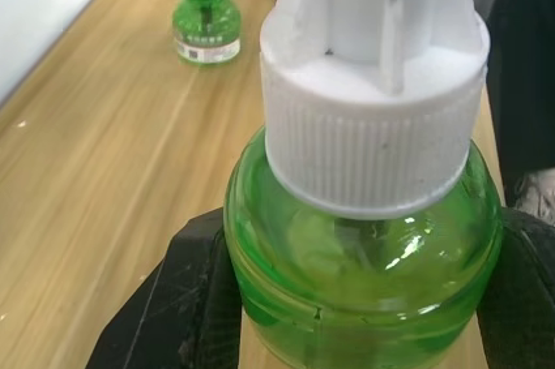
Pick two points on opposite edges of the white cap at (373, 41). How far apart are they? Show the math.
Actual size ≈ 2.6 cm
Opposite edges: (261, 41), (487, 41)
Size in the image = 487 − 261 = 226 px
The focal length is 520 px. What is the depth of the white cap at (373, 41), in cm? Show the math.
Distance from the camera = focal length × actual size / size in the image = 520 × 2.6 / 226 = 6.0 cm
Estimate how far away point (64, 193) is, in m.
0.24
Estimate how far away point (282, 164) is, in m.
0.06
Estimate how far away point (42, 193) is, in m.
0.23
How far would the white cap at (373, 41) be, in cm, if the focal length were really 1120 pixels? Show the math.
Distance from the camera = focal length × actual size / size in the image = 1120 × 2.6 / 226 = 12.9 cm
